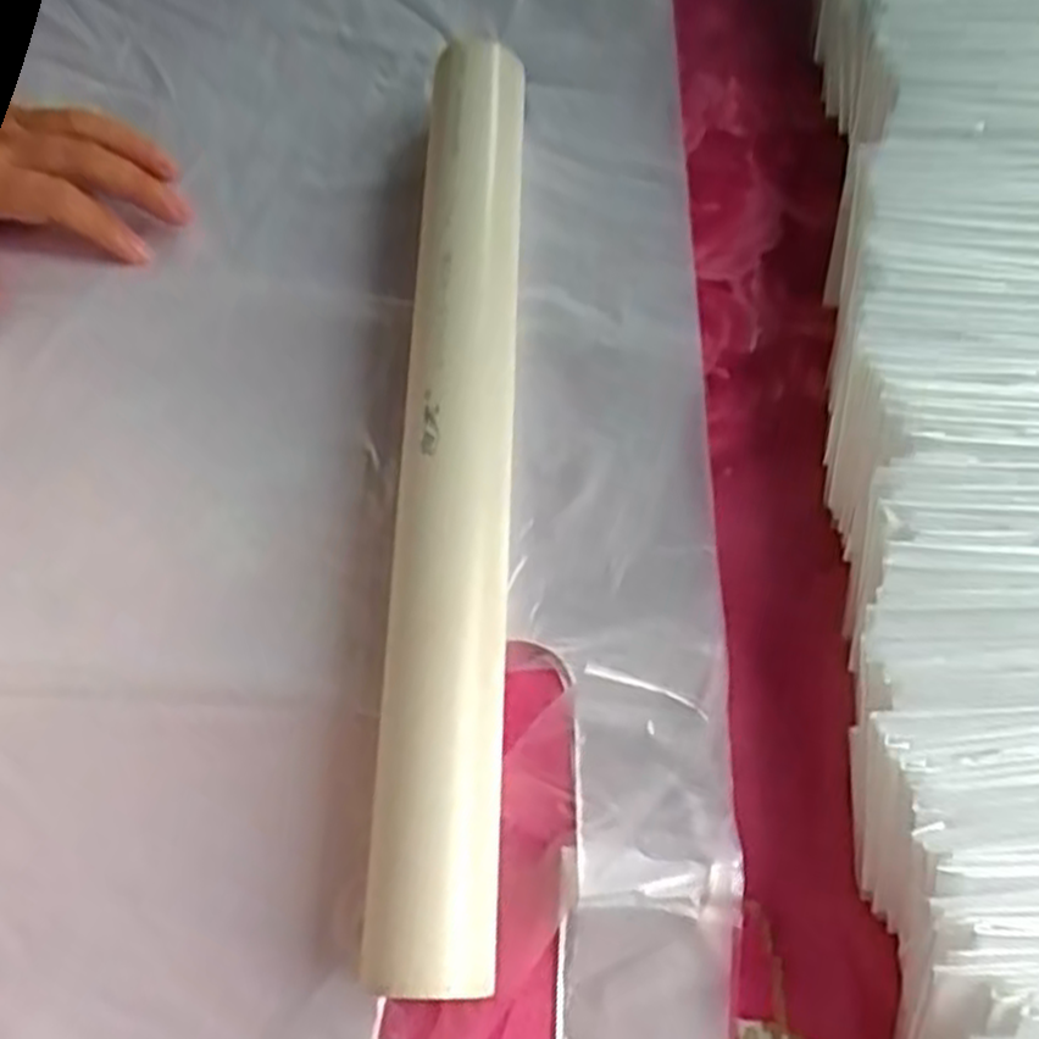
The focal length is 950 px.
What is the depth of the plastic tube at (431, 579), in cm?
34.4
